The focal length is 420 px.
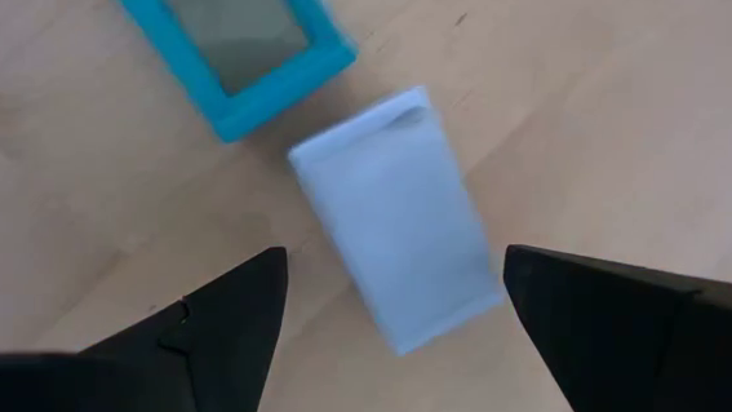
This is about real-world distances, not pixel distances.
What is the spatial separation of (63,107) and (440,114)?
0.09m

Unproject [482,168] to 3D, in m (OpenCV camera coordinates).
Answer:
(0.034, -0.011, 0.122)

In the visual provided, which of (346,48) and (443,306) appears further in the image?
(443,306)

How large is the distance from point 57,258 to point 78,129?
3.2cm

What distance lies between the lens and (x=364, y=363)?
12.8cm

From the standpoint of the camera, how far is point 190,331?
63mm

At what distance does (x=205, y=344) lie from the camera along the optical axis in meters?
0.06

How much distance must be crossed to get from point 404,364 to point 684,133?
0.390 feet

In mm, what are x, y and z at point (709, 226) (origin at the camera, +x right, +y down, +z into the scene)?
(123, 7, 149)

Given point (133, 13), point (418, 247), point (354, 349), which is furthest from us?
point (354, 349)

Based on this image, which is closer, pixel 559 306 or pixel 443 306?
pixel 559 306

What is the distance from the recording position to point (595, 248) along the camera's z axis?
0.14 meters

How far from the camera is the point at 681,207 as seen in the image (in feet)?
0.47

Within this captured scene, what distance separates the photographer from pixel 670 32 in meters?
0.13

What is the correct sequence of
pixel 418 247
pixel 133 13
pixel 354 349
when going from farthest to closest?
pixel 354 349
pixel 418 247
pixel 133 13

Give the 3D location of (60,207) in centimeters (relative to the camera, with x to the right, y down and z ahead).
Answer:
(-7.2, 0.0, 9.8)

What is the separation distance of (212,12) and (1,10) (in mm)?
44

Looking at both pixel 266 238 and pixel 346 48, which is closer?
pixel 346 48

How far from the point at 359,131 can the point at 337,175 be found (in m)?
0.01

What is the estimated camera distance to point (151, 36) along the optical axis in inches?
3.26

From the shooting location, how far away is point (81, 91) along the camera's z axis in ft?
0.31

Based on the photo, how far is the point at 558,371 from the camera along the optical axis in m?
0.09
